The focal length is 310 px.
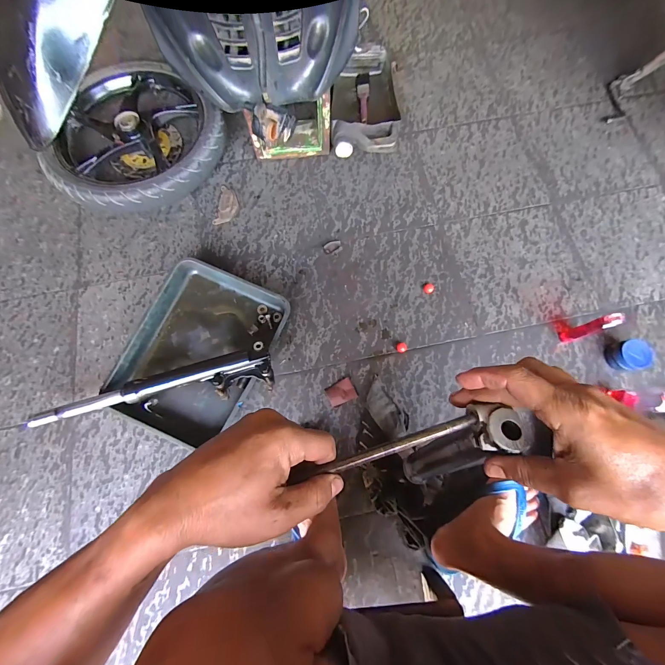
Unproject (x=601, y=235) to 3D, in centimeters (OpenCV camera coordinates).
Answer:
(65.7, -23.8, 75.3)

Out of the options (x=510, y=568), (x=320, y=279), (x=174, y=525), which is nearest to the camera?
(x=174, y=525)

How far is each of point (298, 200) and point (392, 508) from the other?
722 mm

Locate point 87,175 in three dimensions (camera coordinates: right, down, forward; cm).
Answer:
(-56.8, -36.4, 71.6)

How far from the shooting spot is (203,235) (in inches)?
29.92

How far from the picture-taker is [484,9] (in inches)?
37.89

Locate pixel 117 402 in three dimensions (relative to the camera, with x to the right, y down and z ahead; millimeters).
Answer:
(-415, 134, 593)

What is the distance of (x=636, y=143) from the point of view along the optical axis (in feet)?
2.695

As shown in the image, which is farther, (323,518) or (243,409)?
(243,409)

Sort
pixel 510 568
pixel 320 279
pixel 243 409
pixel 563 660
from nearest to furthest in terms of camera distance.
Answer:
pixel 563 660 < pixel 510 568 < pixel 243 409 < pixel 320 279

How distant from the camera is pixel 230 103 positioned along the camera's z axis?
1.984ft

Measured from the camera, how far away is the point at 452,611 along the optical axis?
1.546 feet

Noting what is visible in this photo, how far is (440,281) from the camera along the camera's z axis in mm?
728

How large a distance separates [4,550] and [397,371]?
2.717ft

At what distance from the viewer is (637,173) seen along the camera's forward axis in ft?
2.610

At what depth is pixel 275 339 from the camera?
656 mm

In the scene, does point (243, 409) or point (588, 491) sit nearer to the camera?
point (588, 491)

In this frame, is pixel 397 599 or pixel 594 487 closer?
pixel 594 487

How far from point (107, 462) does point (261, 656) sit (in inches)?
24.20

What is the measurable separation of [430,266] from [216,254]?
517 millimetres

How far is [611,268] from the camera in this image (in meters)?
0.726

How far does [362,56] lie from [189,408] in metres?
1.002

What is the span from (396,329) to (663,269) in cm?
64.0
